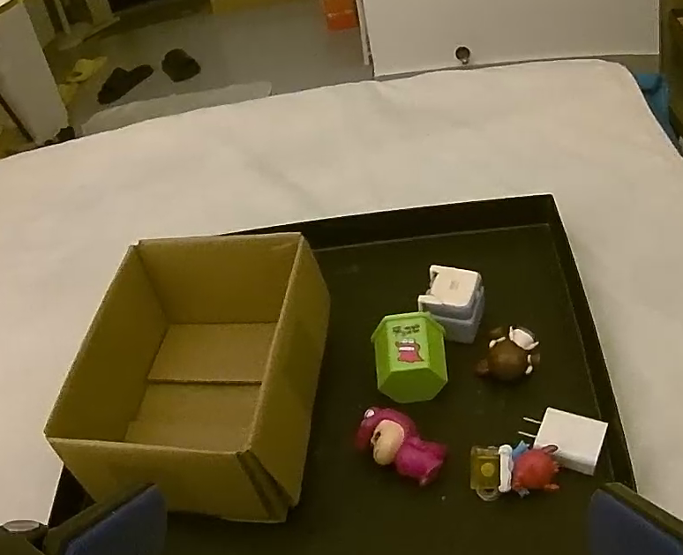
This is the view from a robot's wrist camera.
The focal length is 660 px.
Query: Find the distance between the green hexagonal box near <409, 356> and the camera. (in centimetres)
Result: 44.7 centimeters
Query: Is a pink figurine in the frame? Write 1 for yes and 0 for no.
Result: 1
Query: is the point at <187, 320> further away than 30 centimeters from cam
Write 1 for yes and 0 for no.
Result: 1
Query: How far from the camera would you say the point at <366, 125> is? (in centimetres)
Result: 80.2 centimeters
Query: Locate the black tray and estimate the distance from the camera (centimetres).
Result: <578, 294>, 49.3 centimeters
